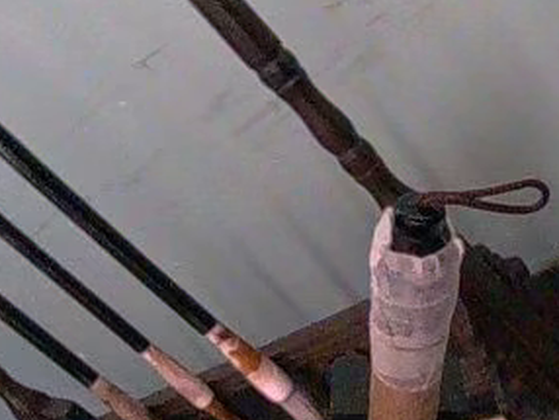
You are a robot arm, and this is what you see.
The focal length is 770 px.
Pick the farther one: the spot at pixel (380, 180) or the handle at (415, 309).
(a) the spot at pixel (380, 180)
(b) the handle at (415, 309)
(a)
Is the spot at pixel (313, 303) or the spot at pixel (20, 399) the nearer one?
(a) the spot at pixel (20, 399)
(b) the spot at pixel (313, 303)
(a)
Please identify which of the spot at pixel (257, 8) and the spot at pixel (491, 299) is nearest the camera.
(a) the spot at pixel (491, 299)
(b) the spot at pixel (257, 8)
(a)
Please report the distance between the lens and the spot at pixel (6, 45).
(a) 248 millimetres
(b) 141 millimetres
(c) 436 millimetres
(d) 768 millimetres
(c)
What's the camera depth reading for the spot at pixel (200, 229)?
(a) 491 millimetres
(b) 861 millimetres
(a)
